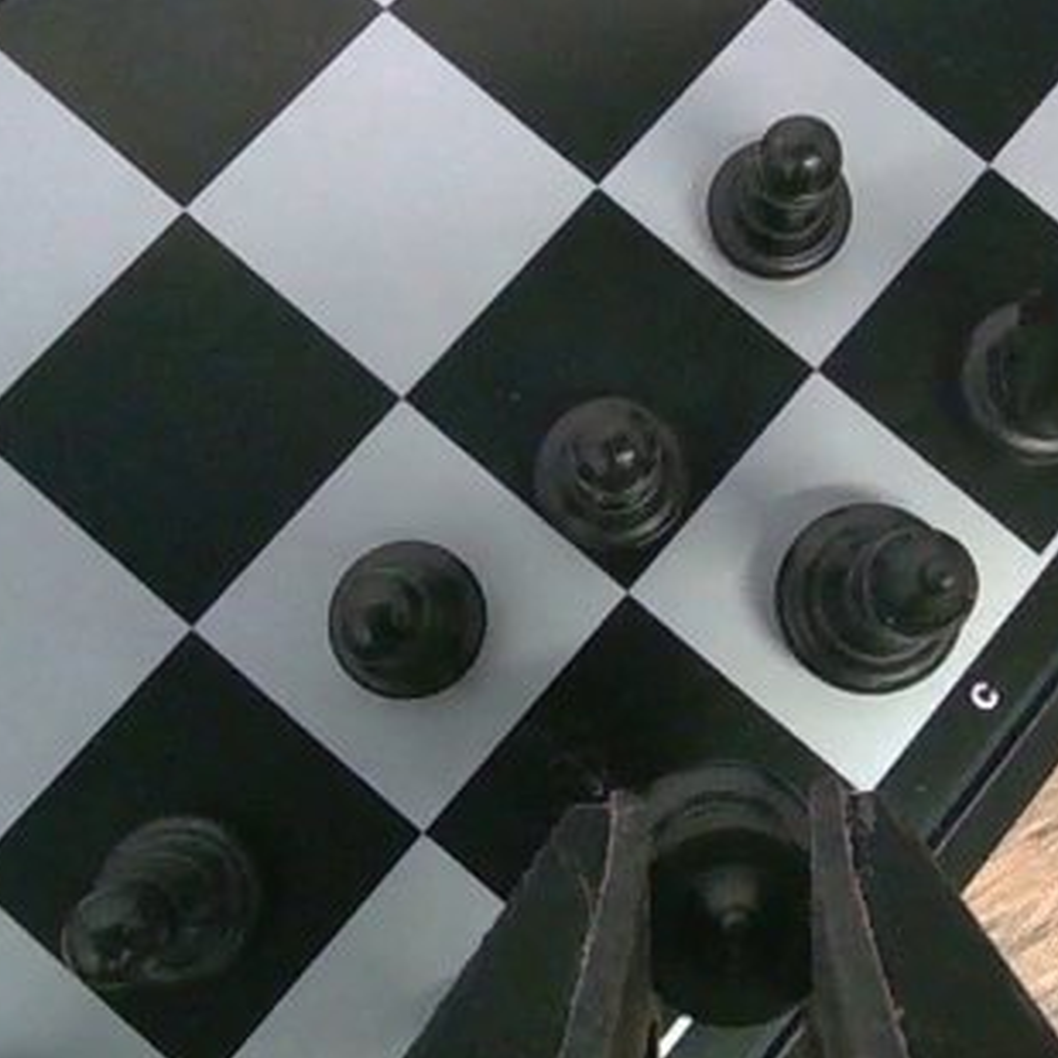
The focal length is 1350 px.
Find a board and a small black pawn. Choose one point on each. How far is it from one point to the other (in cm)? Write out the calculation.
Board: at (213, 5), depth ≈ 14.9 cm
Small black pawn: at (775, 207), depth ≈ 13.8 cm
Difference in the image plane ≈ 6.7 cm
Depth difference = 14.9 − 13.8 = 1.1 cm
Straight-line distance = √(difference in the image plane² + depth difference²) = √(6.7² + 1.1²) = 6.8 cm
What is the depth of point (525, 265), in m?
0.147
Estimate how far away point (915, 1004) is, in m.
0.063
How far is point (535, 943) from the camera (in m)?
0.070
